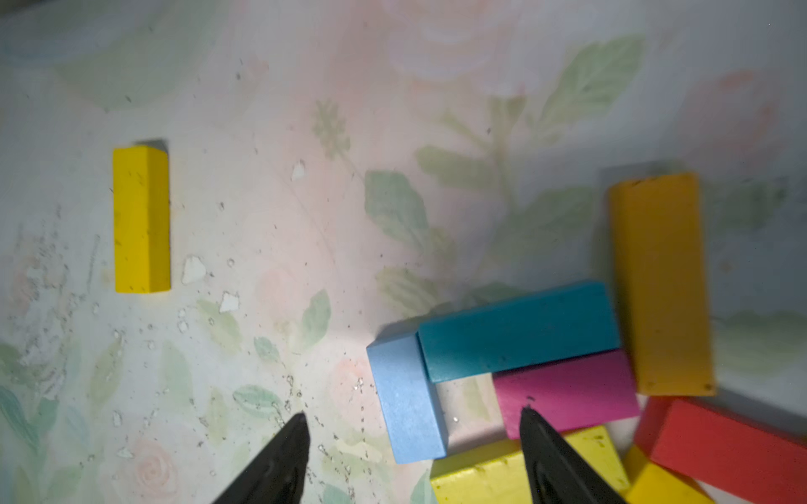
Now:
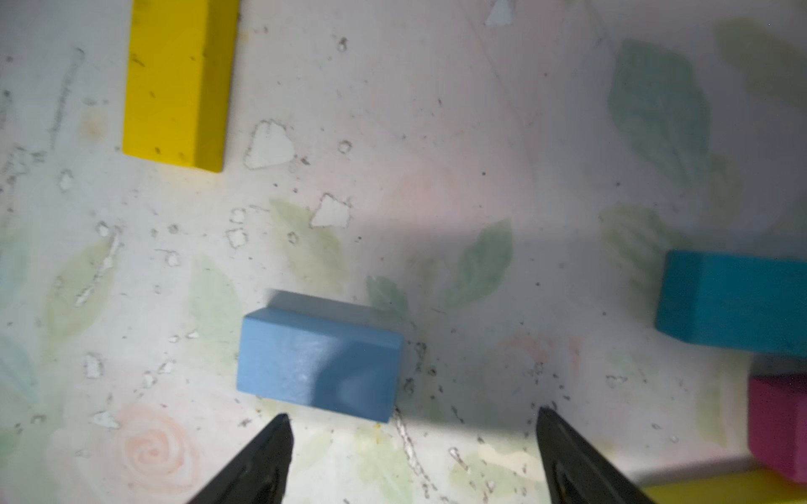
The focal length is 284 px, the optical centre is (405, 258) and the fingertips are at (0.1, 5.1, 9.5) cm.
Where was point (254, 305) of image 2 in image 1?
[196, 366]
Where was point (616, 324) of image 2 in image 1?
[399, 344]
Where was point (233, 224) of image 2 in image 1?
[180, 318]
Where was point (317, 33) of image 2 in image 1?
[208, 203]
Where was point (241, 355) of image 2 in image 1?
[193, 399]
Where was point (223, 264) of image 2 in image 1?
[177, 343]
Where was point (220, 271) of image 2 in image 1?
[176, 348]
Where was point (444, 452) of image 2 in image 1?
[316, 449]
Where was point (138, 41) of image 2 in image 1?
[117, 233]
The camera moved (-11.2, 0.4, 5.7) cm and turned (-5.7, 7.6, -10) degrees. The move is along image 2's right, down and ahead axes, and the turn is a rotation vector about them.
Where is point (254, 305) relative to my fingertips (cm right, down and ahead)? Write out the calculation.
Same point in image 1: (196, 366)
Lens distortion: small
Corrected for the turn = (196, 366) rotated by (5.7, -7.6, 10) degrees = (123, 301)
Parallax in x = 123 - 254 = -131 px
Pixels from centre = 123 - 405 = -282 px
Depth = (focal length * move right - pixels from centre * move ahead) / parallax = (284 * (-11.2) - (-282) * 5.7) / (-131) = (-3180.8 - (-1607.4)) / (-131) = -1573.4 / (-131) = 12.0 cm
Right of the camera = (x - centre x) * depth / focal length = (254 - 405) * 12.0 / 284 = -6.4 cm
Down from the camera = (y - centre y) * depth / focal length = (305 - 258) * 12.0 / 284 = 2.0 cm
From the fingertips = (right, down, depth) - fingertips = (-6.4, 2.0, 12.0) - (0.1, 5.1, 9.5) = (-6.5, -3.1, 2.5) cm
Between the fingers? no
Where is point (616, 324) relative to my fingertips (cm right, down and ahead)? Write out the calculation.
Same point in image 1: (399, 344)
Lens distortion: small
Corrected for the turn = (399, 344) rotated by (5.7, -7.6, 10) degrees = (349, 310)
Parallax in x = 349 - 616 = -267 px
Pixels from centre = 349 - 405 = -56 px
Depth = (focal length * move right - pixels from centre * move ahead) / parallax = (284 * (-11.2) - (-56) * 5.7) / (-267) = (-3180.8 - (-319.2)) / (-267) = -2861.6 / (-267) = 10.7 cm
Right of the camera ~ 8.0 cm
Down from the camera ~ 2.3 cm
From the fingertips = (right, down, depth) - fingertips = (8.0, 2.3, 10.7) - (0.1, 5.1, 9.5) = (7.9, -2.8, 1.2) cm
Between the fingers? no
